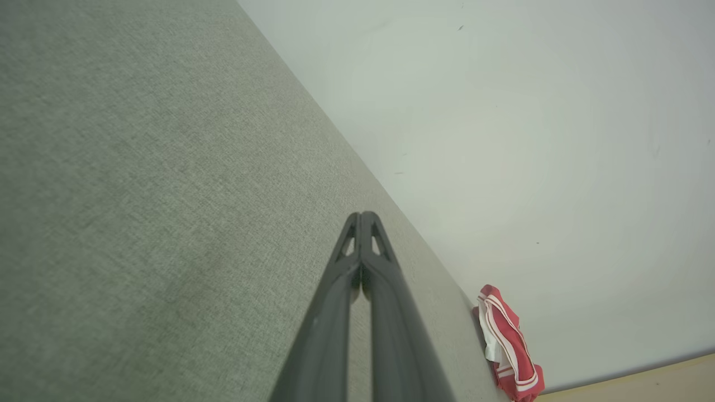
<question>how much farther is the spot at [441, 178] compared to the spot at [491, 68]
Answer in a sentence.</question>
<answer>The gap is 12.8 cm.</answer>
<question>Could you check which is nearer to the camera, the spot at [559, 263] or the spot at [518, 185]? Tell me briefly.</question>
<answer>Closer: the spot at [518, 185]</answer>
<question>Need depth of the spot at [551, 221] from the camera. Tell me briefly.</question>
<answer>About 69.3 cm from the camera.</answer>
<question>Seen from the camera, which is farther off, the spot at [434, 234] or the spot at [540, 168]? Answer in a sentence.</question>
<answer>The spot at [434, 234] is farther.</answer>
